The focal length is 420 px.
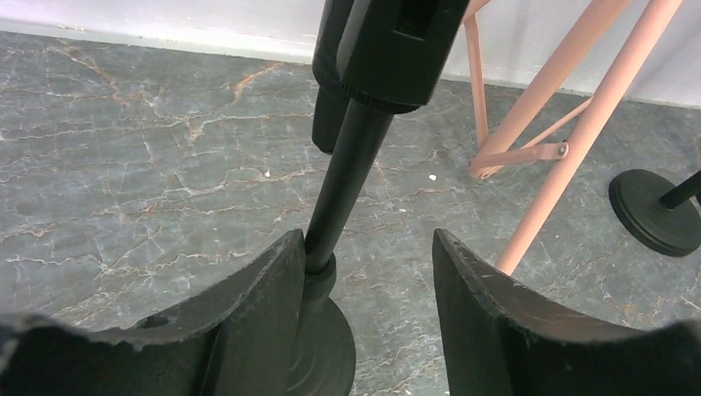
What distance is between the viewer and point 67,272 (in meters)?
0.287

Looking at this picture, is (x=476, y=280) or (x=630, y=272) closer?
(x=476, y=280)

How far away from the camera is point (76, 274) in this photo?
11.32 inches

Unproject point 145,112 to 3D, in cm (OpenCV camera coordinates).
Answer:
(-17.8, -7.5, 37.4)

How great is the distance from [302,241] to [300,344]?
163 mm

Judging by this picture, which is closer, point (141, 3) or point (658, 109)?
point (141, 3)

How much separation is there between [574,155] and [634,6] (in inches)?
14.92

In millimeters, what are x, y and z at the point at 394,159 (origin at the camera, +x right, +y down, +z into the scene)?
(44, -38, 412)

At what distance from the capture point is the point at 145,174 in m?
0.340

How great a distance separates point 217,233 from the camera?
1.071 ft

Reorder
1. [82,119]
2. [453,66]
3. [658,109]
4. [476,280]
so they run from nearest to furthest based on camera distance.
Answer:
[476,280]
[82,119]
[453,66]
[658,109]

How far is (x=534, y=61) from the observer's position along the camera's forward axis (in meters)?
0.540

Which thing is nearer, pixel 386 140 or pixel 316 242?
pixel 316 242

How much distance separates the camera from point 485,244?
0.378 meters

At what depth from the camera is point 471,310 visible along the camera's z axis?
0.288ft

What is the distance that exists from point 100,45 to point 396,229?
1.074ft

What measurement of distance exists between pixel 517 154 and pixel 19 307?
1.114 ft

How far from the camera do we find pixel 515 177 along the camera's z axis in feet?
1.430

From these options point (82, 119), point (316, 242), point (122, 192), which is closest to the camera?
point (316, 242)

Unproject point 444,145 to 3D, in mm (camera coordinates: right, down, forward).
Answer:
(100, -56, 439)

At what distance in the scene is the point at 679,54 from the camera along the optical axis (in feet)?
1.838

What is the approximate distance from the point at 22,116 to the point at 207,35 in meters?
0.182

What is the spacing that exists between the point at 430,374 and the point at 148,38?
0.406 m
